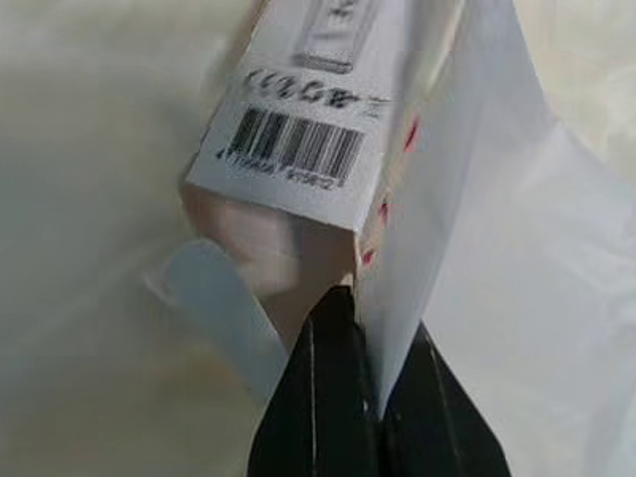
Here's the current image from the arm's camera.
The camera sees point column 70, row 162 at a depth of 11.5 cm.
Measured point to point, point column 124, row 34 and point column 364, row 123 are 5.4 cm apart.
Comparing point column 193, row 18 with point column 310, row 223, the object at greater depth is point column 193, row 18.
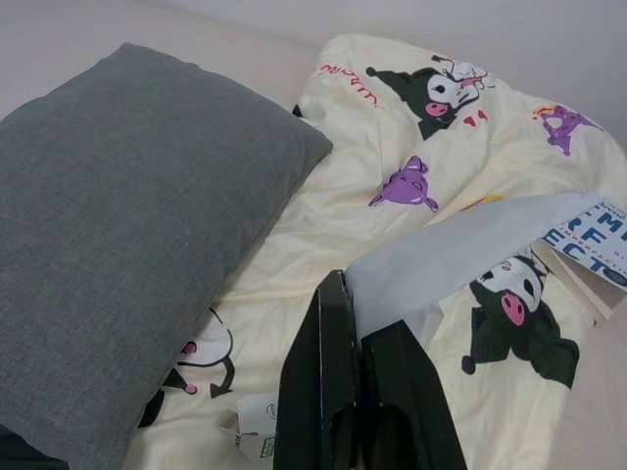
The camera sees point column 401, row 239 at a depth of 9.7 cm.
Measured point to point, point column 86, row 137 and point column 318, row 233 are 23.8 cm apart.
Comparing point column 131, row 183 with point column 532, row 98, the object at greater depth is point column 532, row 98.
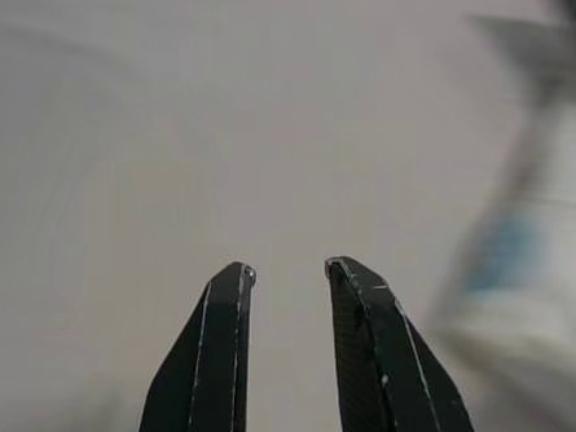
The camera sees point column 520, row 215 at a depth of 34.7 cm.
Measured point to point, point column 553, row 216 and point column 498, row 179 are 10.3 cm apart.
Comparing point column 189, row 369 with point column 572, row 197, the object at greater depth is point column 572, row 197.
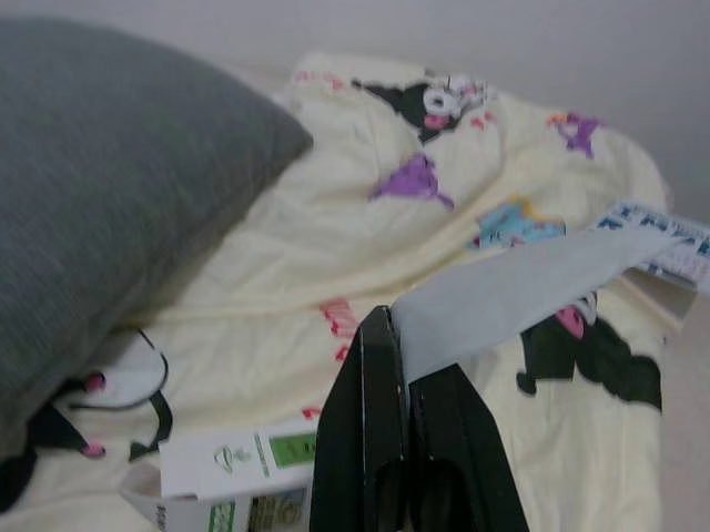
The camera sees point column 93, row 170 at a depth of 21.4 cm.
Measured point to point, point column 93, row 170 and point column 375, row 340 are 19.3 cm apart.
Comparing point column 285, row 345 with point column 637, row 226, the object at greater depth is point column 637, row 226.
